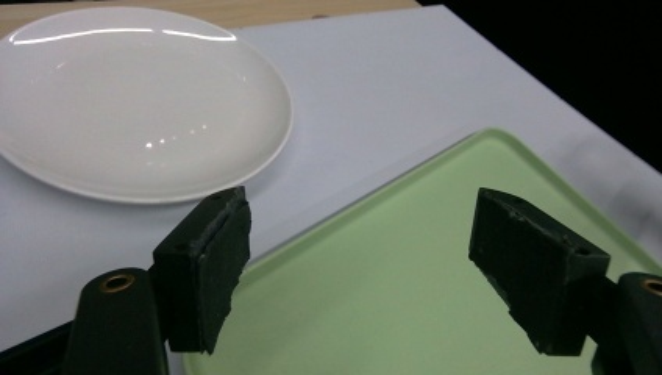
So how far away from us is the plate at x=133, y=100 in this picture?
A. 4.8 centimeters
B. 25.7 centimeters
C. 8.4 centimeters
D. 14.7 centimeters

B.

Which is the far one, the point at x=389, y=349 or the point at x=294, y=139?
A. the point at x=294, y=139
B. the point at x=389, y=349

A.

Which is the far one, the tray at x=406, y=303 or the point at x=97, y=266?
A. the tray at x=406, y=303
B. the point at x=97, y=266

A.

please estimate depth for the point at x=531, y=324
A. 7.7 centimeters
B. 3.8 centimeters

A.

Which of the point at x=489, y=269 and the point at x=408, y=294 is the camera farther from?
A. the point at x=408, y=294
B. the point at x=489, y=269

A.

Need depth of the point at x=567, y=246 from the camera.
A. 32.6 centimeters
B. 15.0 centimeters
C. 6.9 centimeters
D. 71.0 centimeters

C.

